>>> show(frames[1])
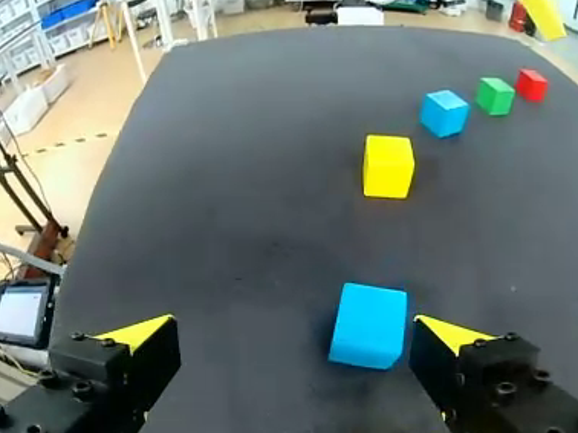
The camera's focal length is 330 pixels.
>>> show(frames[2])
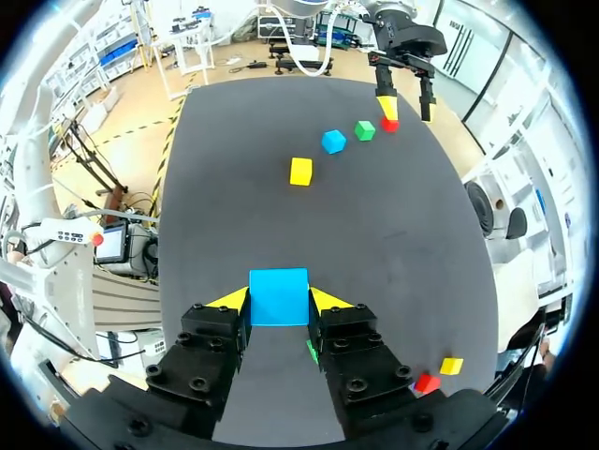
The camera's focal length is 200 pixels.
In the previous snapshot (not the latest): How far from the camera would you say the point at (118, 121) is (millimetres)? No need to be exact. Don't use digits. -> One thousand eight hundred millimetres
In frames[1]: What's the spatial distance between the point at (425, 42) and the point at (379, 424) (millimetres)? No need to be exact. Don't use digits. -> Four hundred ninety millimetres
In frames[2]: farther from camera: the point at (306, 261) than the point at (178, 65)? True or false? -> False
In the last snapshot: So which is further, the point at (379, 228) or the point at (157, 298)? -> The point at (157, 298)
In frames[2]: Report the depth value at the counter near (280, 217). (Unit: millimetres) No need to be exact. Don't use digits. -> Two hundred eighty-eight millimetres
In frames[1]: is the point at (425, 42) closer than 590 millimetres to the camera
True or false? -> True
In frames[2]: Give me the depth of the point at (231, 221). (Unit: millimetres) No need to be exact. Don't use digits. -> Two hundred seventy-nine millimetres
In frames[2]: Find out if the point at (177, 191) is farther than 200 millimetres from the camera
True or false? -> True
